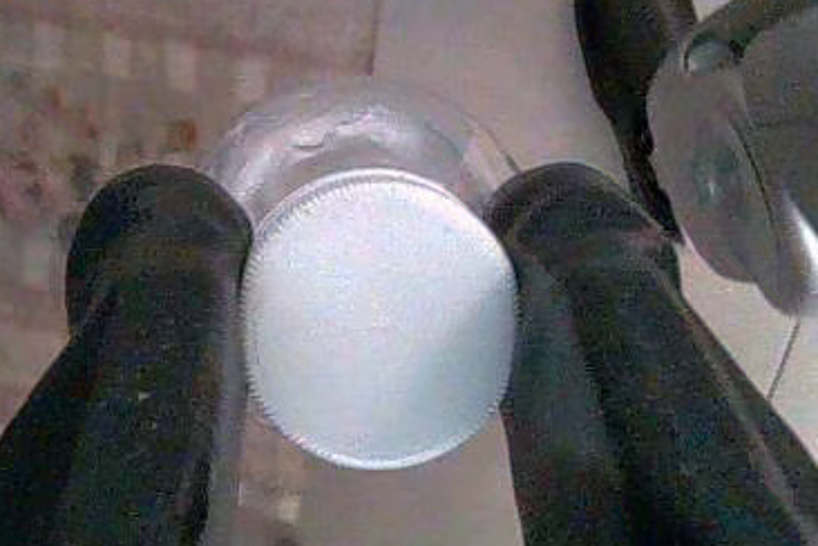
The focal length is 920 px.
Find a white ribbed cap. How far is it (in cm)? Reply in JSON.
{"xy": [381, 294], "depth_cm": 9.1}
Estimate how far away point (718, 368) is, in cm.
6.7
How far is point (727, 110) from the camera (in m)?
0.268
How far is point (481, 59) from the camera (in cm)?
61.8
